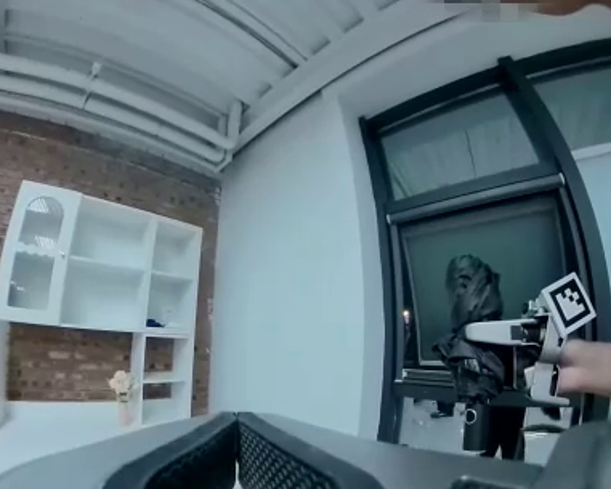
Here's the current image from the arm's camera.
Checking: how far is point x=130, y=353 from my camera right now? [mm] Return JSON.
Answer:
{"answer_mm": 1057}
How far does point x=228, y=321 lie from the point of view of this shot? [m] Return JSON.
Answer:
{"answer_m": 1.480}
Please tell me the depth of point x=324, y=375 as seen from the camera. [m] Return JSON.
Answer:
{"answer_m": 0.981}
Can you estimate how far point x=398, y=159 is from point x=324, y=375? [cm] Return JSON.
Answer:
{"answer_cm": 135.4}
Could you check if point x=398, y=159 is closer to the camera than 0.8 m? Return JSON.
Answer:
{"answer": false}
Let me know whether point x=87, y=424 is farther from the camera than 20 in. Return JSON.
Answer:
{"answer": true}
